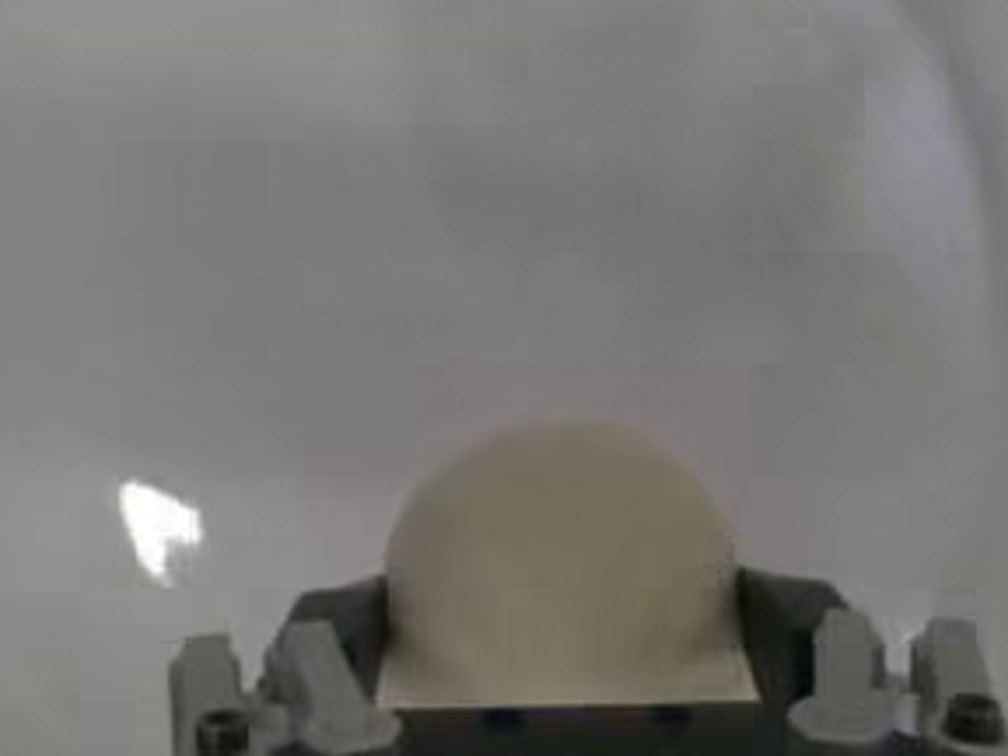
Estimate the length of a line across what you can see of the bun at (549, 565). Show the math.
True size ≈ 7.1 cm
Edge pixels: (386, 565), (736, 565)
Size in pixels = 736 − 386 = 350 px
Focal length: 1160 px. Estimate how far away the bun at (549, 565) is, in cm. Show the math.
Distance from the camera = focal length × true size / size in pixels = 1160 × 7.1 / 350 = 23.5 cm
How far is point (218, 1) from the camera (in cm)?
33.8
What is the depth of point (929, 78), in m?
0.37
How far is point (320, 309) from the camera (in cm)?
34.8
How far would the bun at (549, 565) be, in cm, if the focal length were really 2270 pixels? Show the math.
Distance from the camera = focal length × true size / size in pixels = 2270 × 7.1 / 350 = 46.0 cm
